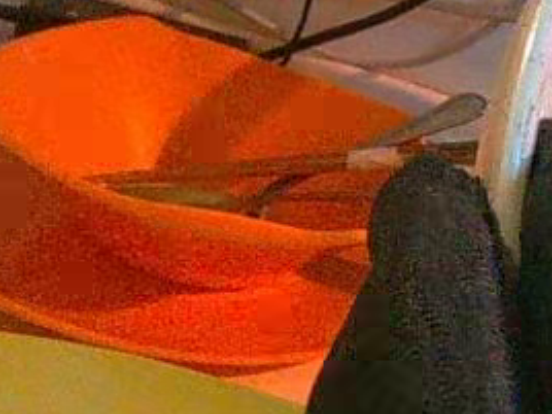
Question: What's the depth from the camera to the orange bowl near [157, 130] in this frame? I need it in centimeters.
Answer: Roughly 41.2 cm from the viewpoint.

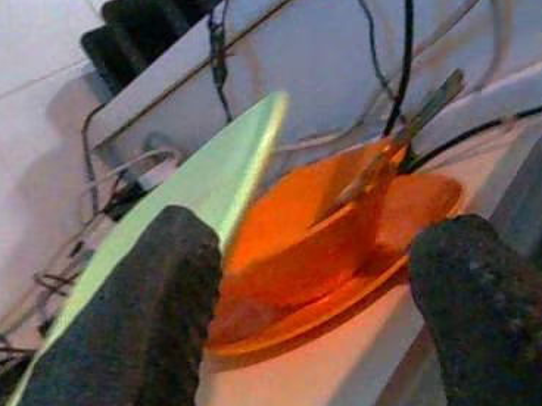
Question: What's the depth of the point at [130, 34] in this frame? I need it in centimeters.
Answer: Roughly 80.0 cm from the viewpoint.

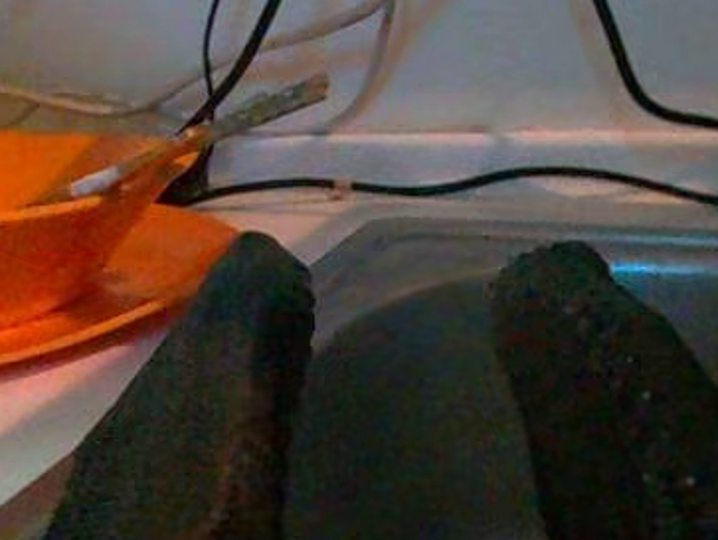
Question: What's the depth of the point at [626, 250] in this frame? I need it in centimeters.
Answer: Roughly 37.5 cm from the viewpoint.

